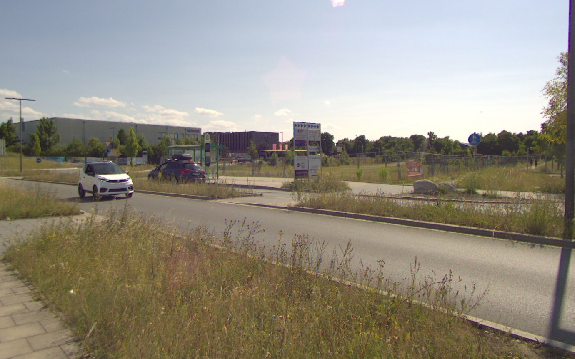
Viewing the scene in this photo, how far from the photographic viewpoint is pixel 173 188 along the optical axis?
1734 cm

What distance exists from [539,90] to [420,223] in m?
16.8

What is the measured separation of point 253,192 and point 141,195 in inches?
177

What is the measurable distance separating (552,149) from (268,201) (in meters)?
29.9

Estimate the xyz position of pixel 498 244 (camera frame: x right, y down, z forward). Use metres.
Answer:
(3.53, 1.05, 7.29)

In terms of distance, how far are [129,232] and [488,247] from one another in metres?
6.27

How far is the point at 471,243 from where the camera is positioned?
292 inches

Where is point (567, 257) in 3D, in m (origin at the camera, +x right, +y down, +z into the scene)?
(4.09, 1.10, 6.45)

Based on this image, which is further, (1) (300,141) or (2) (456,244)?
(1) (300,141)

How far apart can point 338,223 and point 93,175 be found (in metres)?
11.3

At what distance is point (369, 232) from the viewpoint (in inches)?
331

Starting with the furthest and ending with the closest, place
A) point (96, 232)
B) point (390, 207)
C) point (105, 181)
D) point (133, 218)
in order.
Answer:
1. point (105, 181)
2. point (390, 207)
3. point (133, 218)
4. point (96, 232)

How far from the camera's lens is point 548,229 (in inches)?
315

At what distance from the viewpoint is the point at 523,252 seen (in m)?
6.76

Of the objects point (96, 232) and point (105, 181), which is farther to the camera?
point (105, 181)

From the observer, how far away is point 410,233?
27.5 ft

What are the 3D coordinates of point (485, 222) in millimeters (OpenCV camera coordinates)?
(3978, 828, 8715)

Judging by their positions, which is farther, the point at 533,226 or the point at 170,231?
the point at 533,226

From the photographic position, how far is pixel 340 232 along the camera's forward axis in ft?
28.3

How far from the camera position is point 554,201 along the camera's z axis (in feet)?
29.4

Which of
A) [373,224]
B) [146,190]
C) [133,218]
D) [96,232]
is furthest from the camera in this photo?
[146,190]

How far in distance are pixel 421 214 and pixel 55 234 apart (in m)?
7.84

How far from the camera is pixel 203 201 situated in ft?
45.1
